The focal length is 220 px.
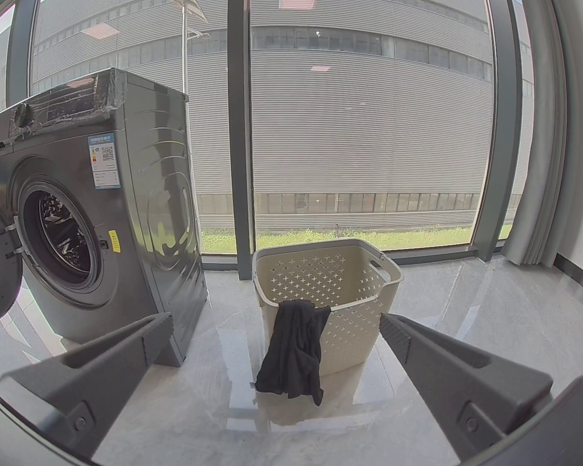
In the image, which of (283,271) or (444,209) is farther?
(444,209)

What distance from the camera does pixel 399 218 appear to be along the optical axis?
1.181 metres

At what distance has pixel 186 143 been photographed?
0.659 m

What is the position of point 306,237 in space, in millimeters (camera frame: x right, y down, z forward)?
(78, 25, 1177)

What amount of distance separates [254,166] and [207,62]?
0.540m

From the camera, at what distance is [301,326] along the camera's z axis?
47.1 centimetres

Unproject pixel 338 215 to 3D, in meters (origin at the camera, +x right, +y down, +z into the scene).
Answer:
(0.241, -0.086, 1.136)

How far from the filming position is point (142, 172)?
16.66 inches

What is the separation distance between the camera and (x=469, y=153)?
3.440 ft

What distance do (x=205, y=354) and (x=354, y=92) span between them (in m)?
1.223

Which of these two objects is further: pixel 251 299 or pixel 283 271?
pixel 251 299

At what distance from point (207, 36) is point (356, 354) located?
1.380 m

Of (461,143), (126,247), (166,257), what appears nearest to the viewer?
(126,247)

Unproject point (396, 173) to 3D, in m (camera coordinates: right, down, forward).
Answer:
(0.544, -0.291, 1.060)

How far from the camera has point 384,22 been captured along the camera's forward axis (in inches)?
28.11

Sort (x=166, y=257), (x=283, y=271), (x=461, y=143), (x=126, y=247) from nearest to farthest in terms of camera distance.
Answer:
(x=126, y=247), (x=166, y=257), (x=283, y=271), (x=461, y=143)

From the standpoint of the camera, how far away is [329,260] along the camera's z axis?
0.760 metres

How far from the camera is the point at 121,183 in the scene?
0.358 metres

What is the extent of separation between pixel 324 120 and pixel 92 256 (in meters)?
0.996

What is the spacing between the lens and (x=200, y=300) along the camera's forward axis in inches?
33.42

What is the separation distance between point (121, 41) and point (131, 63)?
0.511 ft

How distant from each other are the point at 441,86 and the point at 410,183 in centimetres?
54.0

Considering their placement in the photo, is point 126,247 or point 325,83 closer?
point 126,247
